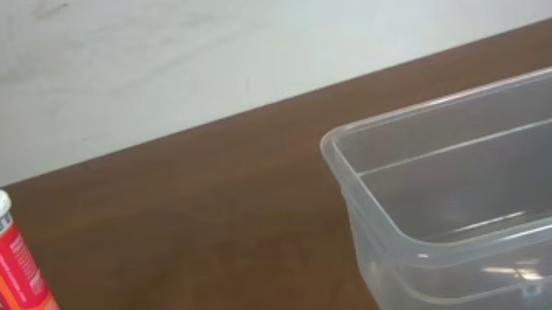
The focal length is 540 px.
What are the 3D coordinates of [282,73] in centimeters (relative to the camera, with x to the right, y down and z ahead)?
(0.6, -9.5, 64.1)

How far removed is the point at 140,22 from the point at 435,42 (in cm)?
35.2

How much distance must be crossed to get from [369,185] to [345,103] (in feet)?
0.930

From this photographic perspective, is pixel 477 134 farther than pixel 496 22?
No

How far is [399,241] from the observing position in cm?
23.7

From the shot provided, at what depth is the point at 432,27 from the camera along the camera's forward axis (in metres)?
0.670

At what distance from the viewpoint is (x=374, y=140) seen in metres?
0.324

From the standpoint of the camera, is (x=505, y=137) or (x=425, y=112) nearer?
(x=425, y=112)

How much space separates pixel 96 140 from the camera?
2.001 feet

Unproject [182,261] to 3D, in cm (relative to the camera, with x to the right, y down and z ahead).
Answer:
(-7.3, 8.3, 40.7)

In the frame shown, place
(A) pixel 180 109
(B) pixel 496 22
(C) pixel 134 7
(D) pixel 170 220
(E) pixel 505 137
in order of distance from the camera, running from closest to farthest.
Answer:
(E) pixel 505 137, (D) pixel 170 220, (C) pixel 134 7, (A) pixel 180 109, (B) pixel 496 22

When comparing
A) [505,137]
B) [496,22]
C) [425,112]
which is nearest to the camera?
[425,112]

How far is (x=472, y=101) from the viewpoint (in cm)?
33.3

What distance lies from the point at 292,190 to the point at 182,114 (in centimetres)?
21.6

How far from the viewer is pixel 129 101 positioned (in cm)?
60.2

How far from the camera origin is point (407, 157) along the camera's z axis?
1.100 ft

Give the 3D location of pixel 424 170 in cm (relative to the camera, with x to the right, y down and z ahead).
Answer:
(9.0, 1.0, 34.3)

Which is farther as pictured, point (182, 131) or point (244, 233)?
point (182, 131)

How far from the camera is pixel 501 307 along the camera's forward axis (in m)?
0.241

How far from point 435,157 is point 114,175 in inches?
13.83

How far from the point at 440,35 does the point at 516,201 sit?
1.156 ft

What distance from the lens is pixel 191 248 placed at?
0.420 m

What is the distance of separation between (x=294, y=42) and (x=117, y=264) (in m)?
0.337
